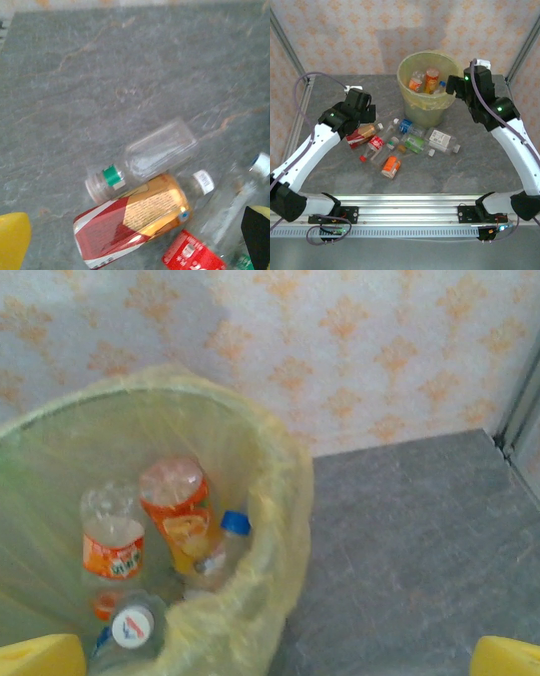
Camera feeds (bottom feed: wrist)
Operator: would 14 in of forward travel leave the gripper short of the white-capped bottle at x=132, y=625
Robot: no
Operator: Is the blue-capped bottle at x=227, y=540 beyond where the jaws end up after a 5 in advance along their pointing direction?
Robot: yes
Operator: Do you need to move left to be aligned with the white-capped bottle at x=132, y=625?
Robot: yes
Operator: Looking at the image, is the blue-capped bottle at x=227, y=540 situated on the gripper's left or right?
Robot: left
